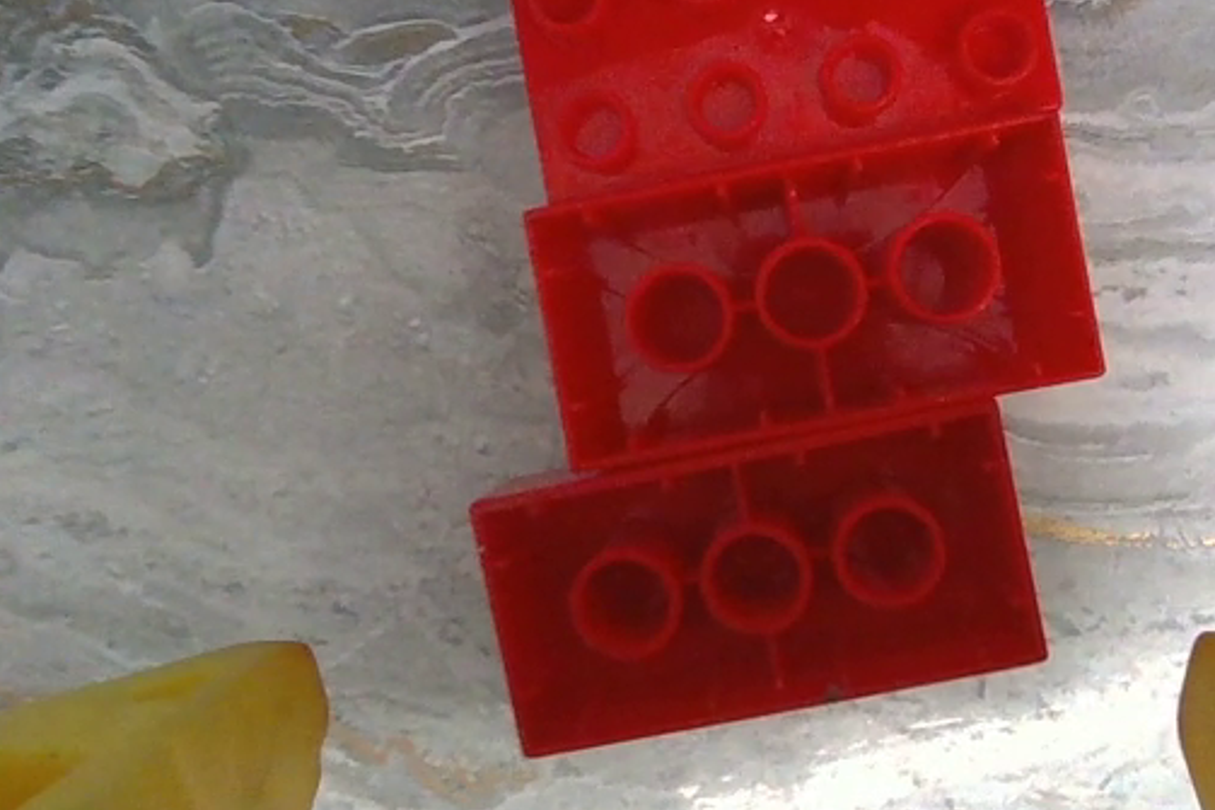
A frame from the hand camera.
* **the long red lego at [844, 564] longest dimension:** 0.06 meters.
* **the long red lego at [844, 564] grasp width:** 0.03 meters.
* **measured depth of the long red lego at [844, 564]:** 0.11 meters.
